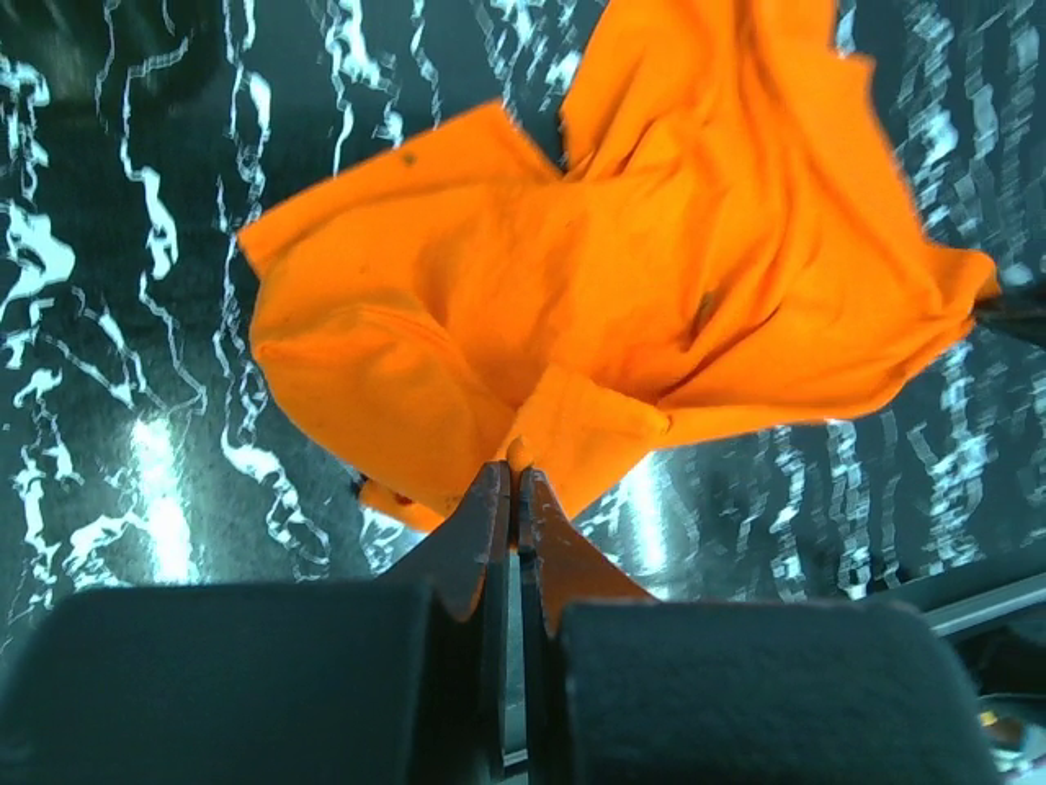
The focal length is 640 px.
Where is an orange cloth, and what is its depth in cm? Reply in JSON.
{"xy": [728, 270], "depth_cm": 42.4}
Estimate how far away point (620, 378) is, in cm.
37.6
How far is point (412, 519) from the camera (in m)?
0.357
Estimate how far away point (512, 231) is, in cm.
35.5
